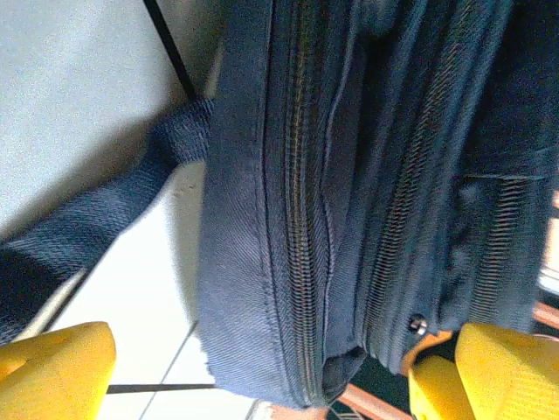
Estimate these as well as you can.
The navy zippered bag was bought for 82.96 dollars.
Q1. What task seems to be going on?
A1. Handling a zippered bag

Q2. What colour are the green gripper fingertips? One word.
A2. Yellow

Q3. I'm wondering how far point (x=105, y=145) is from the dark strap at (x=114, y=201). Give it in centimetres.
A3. Best guess: 1.7 cm.

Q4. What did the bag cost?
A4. 82.96 dollars

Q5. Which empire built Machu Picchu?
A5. The Inca Empire

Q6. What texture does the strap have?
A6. Woven, ribbed webbing

